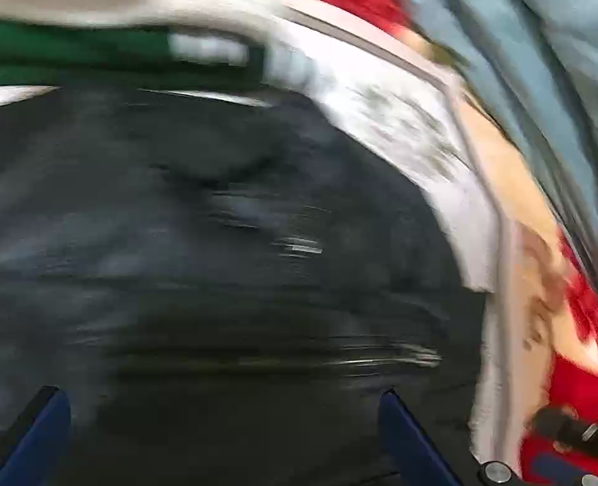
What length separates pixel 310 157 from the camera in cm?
27.3

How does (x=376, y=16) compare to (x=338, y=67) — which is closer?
(x=338, y=67)

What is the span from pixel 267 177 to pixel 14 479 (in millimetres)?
222

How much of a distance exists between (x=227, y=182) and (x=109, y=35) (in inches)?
5.76

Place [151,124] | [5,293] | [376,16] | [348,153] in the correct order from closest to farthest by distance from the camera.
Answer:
1. [5,293]
2. [151,124]
3. [348,153]
4. [376,16]

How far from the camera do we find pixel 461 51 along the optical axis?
1.568 feet

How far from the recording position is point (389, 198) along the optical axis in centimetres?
29.0

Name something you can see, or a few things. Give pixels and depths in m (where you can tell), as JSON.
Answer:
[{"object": "white quilted bed cover", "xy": [401, 121], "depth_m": 0.387}, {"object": "folded green garment", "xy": [41, 52], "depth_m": 0.220}, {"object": "large black garment", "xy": [143, 292], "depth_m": 0.192}, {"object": "light blue garment", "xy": [553, 58]}]

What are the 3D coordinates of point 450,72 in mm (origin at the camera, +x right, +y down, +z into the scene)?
(232, -249, 503)

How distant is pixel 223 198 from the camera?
0.233 m

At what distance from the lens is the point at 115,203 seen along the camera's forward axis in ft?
0.672

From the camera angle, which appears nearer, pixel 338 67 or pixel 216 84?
pixel 216 84

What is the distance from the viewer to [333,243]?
25.3 cm

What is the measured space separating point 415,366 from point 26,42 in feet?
1.201

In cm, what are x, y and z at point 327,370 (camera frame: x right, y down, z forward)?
(1.8, 7.3, 21.9)

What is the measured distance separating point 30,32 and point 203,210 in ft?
0.651

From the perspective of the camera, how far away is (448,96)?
18.31 inches

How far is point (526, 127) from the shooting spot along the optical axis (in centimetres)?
44.3
